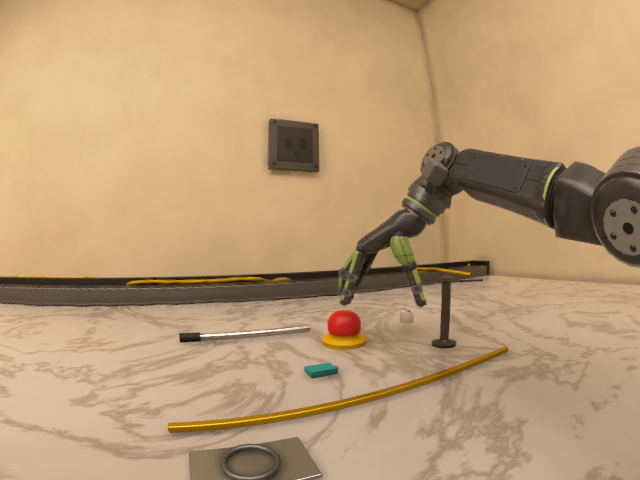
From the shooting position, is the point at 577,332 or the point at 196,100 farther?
the point at 196,100

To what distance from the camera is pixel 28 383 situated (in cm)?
25.2

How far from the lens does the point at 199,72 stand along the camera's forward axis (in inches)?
49.33

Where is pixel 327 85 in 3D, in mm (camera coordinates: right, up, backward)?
(39, 809, -1500)

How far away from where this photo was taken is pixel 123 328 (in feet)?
1.886

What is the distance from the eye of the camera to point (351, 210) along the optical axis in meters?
1.533

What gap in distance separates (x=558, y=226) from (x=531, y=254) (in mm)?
1195

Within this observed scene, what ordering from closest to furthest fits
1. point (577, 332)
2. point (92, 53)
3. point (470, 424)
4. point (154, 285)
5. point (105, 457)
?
1. point (105, 457)
2. point (470, 424)
3. point (577, 332)
4. point (154, 285)
5. point (92, 53)

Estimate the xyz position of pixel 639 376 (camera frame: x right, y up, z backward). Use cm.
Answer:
(40.7, -17.4, -21.8)

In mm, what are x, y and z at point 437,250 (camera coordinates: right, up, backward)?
(689, -62, -1744)

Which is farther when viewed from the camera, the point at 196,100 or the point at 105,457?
the point at 196,100

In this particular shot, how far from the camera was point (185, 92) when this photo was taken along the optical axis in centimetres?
123.1

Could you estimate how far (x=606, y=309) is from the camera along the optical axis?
0.530 metres

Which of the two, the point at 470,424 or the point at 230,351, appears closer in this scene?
the point at 470,424

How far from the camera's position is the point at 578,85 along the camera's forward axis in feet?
2.896

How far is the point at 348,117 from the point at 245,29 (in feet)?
2.396

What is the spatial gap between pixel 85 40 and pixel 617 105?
238.5cm

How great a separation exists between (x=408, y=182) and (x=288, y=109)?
761 millimetres

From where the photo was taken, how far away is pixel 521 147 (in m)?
1.225

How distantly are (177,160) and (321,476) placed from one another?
4.308 feet

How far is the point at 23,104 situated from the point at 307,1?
5.383 ft

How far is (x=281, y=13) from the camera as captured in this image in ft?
4.616

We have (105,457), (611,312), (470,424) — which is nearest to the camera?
(105,457)
